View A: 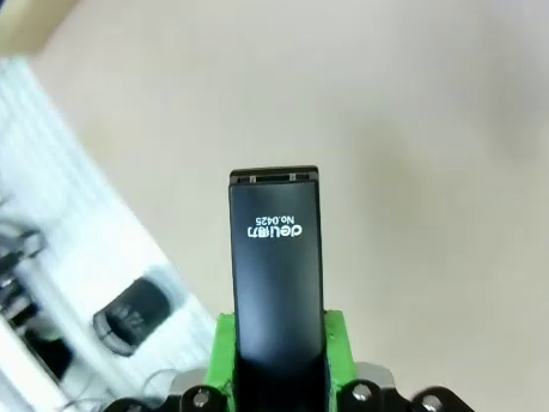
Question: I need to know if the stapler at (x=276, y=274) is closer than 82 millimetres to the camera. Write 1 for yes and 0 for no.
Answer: 0

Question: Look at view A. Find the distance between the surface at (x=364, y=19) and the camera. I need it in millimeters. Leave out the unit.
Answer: 276

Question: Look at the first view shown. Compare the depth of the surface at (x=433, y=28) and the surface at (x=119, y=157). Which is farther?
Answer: surface at (x=119, y=157)

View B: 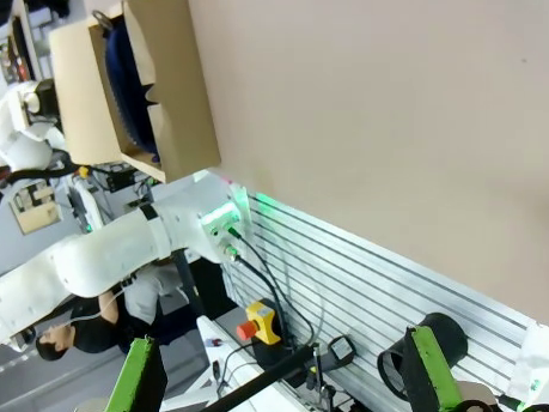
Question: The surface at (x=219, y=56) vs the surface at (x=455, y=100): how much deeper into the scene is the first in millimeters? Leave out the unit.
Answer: 224

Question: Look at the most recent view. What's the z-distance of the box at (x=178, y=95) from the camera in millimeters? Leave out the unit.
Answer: 541

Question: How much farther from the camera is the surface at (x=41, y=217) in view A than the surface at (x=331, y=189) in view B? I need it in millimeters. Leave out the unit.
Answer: 246

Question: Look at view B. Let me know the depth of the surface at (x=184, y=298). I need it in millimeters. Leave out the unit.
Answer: 3205

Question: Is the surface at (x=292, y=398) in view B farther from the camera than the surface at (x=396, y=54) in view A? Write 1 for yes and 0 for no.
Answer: 1

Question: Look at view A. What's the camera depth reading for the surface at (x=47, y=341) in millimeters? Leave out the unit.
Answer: 739

